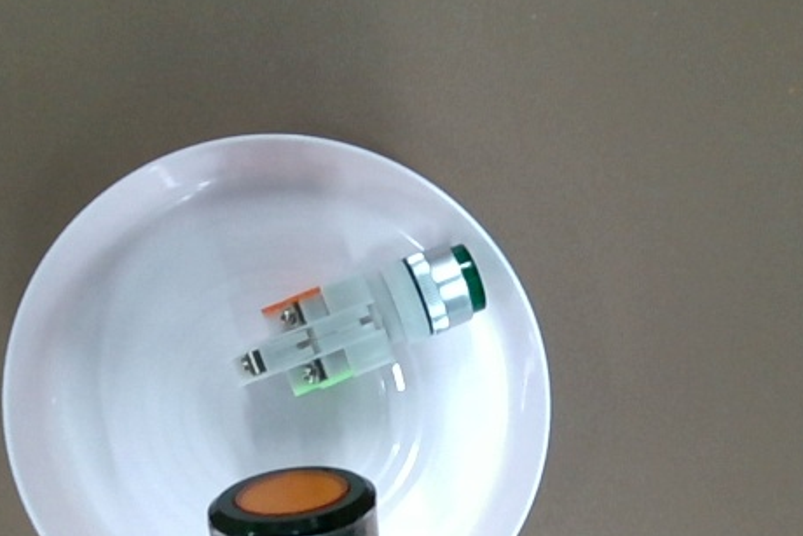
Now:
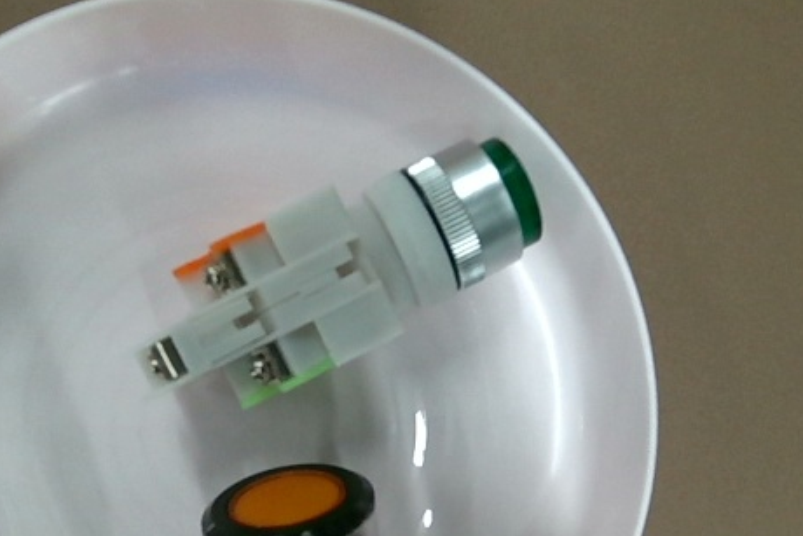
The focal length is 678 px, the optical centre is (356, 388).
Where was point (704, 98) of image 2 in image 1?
[604, 223]
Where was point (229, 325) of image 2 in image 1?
[294, 346]
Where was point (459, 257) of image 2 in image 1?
[433, 317]
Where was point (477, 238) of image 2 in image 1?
[444, 306]
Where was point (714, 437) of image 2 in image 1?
[595, 442]
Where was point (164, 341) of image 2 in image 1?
[254, 352]
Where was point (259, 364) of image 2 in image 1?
[308, 370]
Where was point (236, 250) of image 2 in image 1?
[301, 302]
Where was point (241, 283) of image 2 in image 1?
[303, 322]
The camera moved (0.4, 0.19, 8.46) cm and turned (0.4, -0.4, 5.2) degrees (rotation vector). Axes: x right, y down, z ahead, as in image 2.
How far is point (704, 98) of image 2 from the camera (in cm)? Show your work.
Same point in image 1: (604, 223)
Lens distortion: small
With the camera's turn undone = (604, 223) rotated by (-0.4, 0.4, -5.2) degrees = (593, 206)
Parallax in x = 593 − 704 = -111 px
Pixels from centre = 593 − 356 = 237 px
Depth = (focal length × move right − pixels from centre × move ahead) / parallax = (678 × 0.4 − 237 × 8.46) / (-111) = (271.2 − 2005.02) / (-111) = -1733.82 / (-111) = 15.6 cm
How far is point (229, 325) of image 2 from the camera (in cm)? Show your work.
Same point in image 1: (294, 346)
Lens distortion: small
With the camera's turn undone = (294, 346) rotated by (-0.4, 0.4, -5.2) degrees = (295, 356)
Parallax in x = 295 − 229 = 66 px
Pixels from centre = 295 − 356 = -61 px
Depth = (focal length × move right − pixels from centre × move ahead) / parallax = (678 × 0.4 − (-61) × 8.46) / 66 = (271.2 − (-516.06)) / 66 = 787.26 / 66 = 11.9 cm
